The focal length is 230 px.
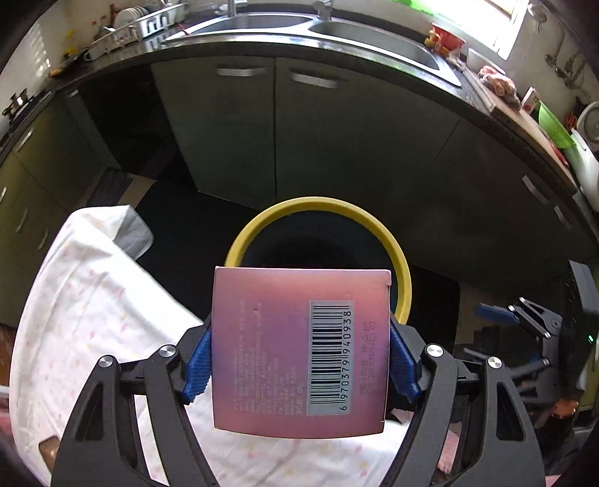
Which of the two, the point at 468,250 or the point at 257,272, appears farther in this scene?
the point at 468,250

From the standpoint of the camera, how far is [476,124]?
1.047ft

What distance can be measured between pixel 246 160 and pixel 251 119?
0.579ft

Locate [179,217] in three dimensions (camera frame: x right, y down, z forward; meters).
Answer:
(-0.566, -0.144, 0.995)

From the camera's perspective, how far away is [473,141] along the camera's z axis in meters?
0.36

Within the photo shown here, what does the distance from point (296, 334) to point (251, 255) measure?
0.22 metres

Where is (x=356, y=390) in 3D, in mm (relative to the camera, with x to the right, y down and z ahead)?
(24, 58, 77)

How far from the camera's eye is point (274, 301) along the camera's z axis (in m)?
0.09

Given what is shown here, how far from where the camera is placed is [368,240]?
1.054ft

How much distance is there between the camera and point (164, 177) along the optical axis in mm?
976

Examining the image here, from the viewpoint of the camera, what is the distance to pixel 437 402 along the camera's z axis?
0.150 ft

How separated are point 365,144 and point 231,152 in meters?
0.42

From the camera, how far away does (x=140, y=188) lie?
3.482ft

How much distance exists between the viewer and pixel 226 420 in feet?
0.25

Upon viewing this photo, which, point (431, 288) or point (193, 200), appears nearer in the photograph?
point (431, 288)

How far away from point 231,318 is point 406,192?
62.7 centimetres

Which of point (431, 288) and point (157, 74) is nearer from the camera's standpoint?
point (157, 74)
